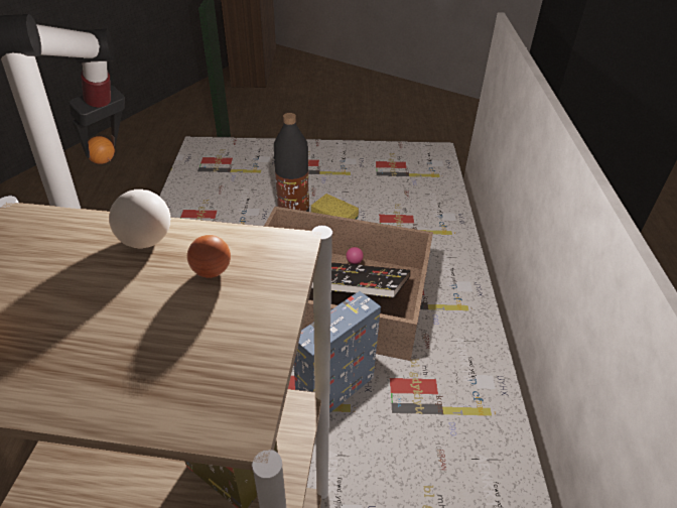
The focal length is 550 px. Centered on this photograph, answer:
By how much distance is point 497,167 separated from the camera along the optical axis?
1.561 m

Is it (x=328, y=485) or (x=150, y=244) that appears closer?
(x=150, y=244)

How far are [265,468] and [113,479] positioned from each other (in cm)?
38.6

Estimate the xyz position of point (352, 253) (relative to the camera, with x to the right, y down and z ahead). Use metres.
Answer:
(0.033, -0.001, 1.335)

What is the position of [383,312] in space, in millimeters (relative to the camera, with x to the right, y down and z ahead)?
(105, 137, 1282)

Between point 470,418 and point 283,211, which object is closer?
point 470,418

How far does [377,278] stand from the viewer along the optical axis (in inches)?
48.75

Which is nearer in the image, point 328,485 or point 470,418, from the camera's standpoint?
point 328,485

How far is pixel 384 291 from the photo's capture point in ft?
3.828

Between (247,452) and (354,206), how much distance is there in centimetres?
118.5

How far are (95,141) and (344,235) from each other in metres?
0.627

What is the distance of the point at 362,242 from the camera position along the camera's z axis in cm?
138.5

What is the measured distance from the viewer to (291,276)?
20.50 inches

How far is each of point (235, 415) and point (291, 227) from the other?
1017mm

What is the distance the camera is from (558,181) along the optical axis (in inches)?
44.18

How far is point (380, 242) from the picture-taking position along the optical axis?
1371mm

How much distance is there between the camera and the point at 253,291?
505 millimetres
